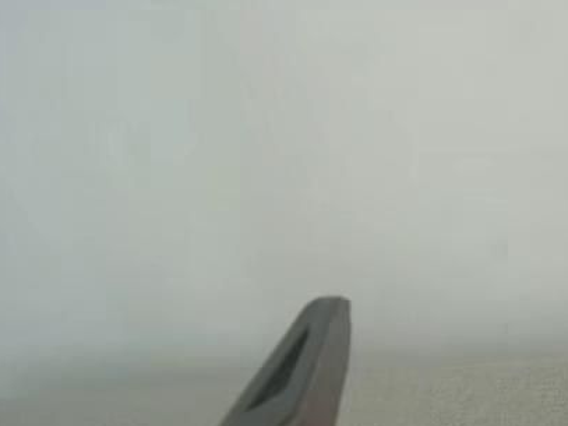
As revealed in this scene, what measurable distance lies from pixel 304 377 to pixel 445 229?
44.9cm

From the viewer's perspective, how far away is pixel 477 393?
0.398 meters

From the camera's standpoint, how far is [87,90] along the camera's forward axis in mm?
583

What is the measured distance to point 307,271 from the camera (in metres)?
0.609

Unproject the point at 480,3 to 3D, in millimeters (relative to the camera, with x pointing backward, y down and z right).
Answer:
(-415, -131, 118)

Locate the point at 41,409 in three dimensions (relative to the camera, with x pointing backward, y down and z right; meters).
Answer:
(-0.567, 0.145, -0.171)

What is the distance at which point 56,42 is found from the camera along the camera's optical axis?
0.567m

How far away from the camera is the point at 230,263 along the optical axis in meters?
0.637

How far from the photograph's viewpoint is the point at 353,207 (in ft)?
1.799

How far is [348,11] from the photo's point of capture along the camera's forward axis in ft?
1.499

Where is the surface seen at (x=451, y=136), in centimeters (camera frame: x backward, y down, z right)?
(-47.6, -5.5, 11.4)

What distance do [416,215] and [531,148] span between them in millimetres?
111

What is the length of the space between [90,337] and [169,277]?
6.03 inches

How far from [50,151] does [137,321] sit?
7.45 inches

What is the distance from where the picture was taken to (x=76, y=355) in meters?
0.808

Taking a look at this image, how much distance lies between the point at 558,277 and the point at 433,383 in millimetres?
159

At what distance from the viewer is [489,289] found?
1.778 ft

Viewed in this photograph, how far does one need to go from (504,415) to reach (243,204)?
29.3cm
